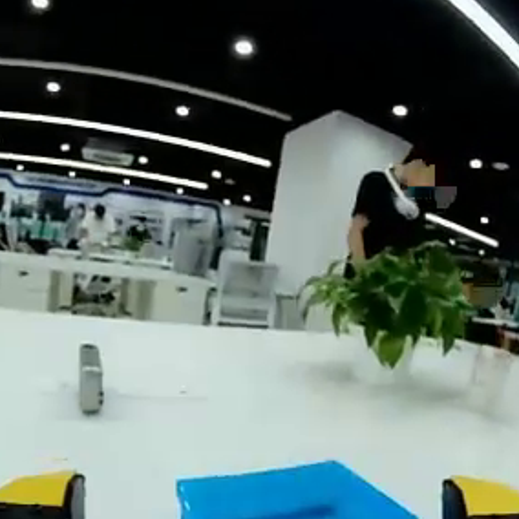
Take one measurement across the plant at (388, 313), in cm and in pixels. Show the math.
Real span ≈ 22.0 cm
Opposite edges: (373, 258), (401, 357)
Apparent span = √((401 − 373)² + (357 − 258)²) = 103 px
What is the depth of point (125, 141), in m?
4.900
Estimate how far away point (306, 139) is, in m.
3.825
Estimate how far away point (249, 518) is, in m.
0.307
